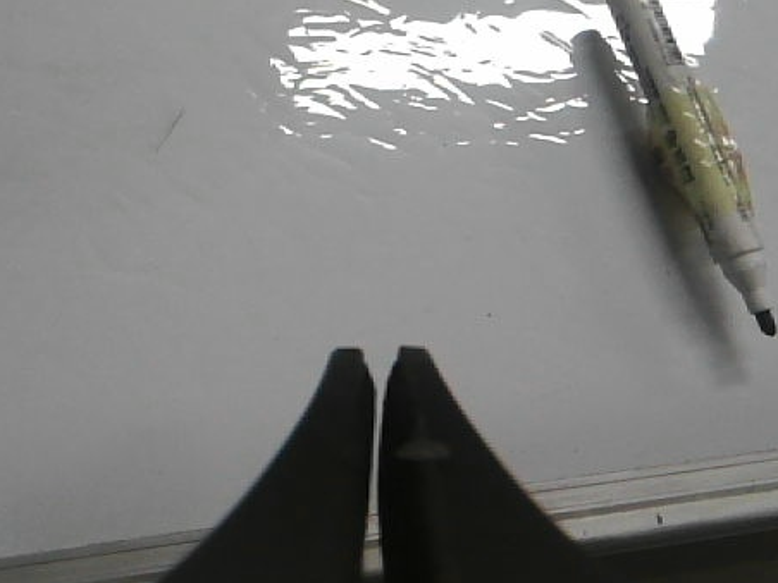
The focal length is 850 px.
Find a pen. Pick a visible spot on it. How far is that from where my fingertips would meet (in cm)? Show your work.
Where the fingertips would meet: pixel (376, 409), depth ≈ 11.6 cm
Pen: pixel (697, 152), depth ≈ 26.9 cm
Ahead = object depth − fingertip depth = 26.9 − 11.6 = 15.3 cm
Right of the fingertips ≈ 10.1 cm
Down from the fingertips ≈ -3.8 cm
Straight-line distance = √(ahead² + right² + down²) = √(15.3² + 10.1² + (-3.8)²) = 18.7 cm
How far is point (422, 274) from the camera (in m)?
0.264
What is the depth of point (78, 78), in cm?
27.8
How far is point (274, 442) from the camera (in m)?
0.240
